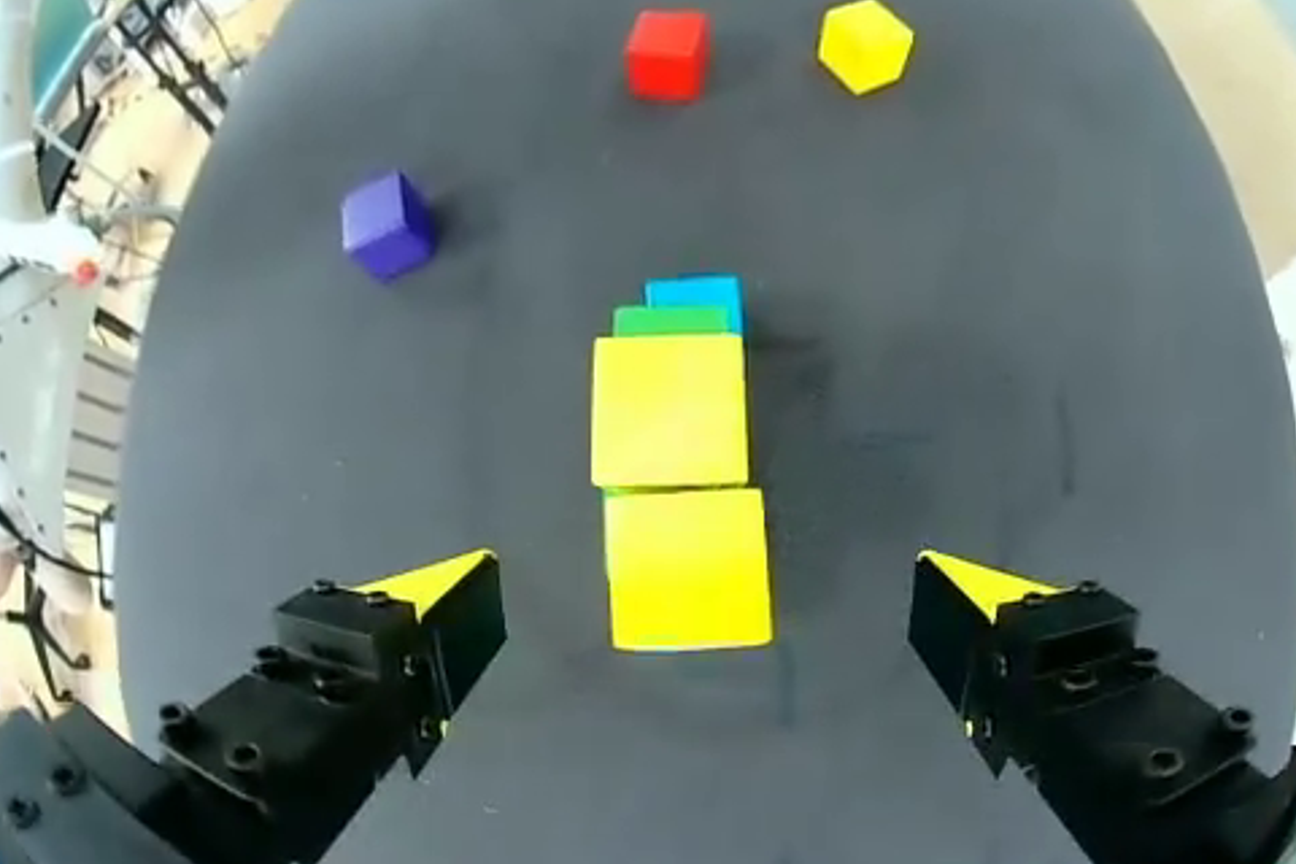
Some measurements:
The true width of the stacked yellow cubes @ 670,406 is 2.8 cm.
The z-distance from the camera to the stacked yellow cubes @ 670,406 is 11.0 cm.
